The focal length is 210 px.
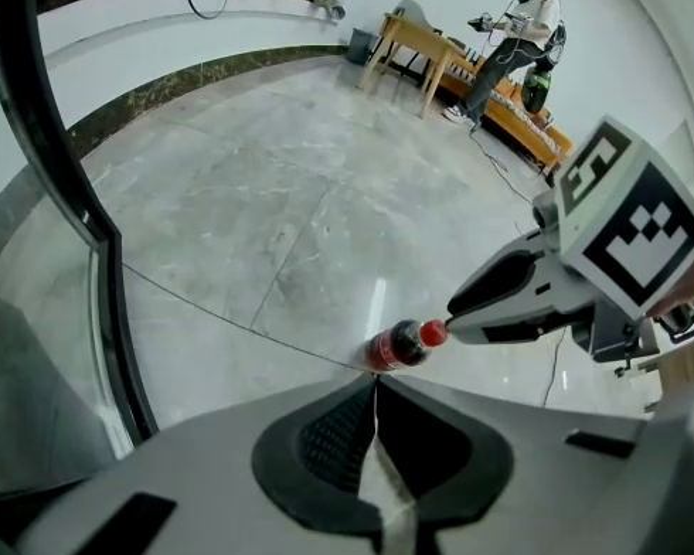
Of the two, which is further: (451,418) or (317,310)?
(317,310)

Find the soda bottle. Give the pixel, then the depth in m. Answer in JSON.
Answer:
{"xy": [393, 347], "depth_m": 0.269}

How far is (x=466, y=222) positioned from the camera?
2.121 ft

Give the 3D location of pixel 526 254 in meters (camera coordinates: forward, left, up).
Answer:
(0.136, -0.142, 0.018)

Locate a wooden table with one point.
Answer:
[418, 50]

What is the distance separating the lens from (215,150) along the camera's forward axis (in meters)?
0.473

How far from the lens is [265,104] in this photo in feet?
2.126

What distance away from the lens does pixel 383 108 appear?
0.952m

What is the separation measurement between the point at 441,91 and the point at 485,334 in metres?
2.569

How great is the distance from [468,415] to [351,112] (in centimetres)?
107.8

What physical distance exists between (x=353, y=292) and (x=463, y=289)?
9.39 inches

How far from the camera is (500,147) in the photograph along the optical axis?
1552 mm

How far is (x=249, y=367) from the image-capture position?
300 millimetres

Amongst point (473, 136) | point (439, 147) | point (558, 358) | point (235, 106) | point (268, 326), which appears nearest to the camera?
point (268, 326)

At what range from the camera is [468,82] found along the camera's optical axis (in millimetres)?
1377

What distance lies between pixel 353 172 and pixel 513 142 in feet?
7.956

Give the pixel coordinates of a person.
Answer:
(517, 27)

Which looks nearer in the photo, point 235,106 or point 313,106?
point 235,106

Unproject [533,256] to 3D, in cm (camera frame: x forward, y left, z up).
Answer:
(12.9, -14.4, 1.5)

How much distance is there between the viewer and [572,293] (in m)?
0.075
